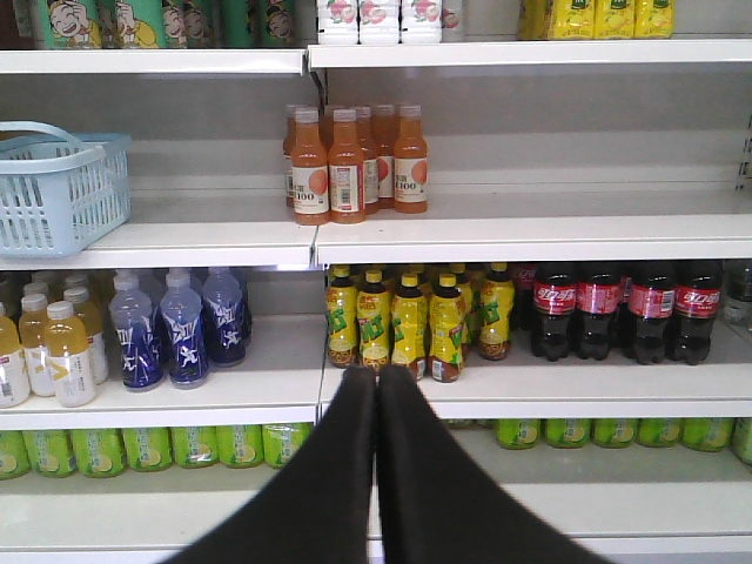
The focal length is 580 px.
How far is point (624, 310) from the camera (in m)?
1.146
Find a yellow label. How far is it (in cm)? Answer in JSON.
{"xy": [341, 299], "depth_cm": 108.8}
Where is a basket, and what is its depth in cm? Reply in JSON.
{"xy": [64, 181], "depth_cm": 84.4}
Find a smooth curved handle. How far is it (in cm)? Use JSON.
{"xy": [72, 140], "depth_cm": 87.5}
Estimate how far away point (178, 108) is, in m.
1.193
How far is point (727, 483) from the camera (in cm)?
118.7
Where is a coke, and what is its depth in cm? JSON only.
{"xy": [555, 287], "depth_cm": 110.2}
